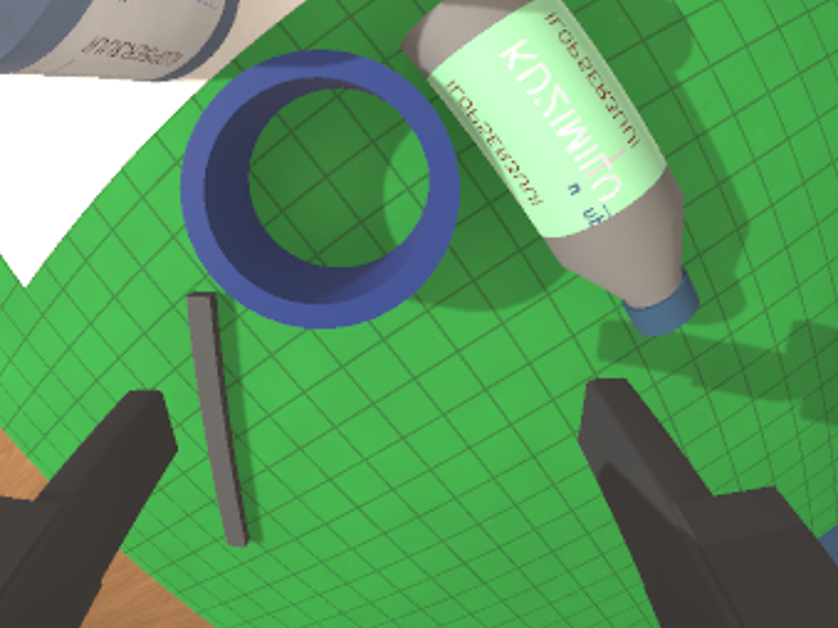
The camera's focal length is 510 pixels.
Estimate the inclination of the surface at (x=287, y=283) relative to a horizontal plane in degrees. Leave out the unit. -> 90
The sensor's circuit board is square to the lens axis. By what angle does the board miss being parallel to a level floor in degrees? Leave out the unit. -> 20
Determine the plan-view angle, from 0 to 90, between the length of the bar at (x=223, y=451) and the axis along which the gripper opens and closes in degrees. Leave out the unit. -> 85
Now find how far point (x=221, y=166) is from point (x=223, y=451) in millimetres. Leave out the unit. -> 147
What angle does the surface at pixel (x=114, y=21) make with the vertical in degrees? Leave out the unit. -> 0
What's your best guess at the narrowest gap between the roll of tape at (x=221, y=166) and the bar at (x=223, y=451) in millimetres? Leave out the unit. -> 29
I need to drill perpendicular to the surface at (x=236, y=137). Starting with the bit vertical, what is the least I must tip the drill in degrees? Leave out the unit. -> 90
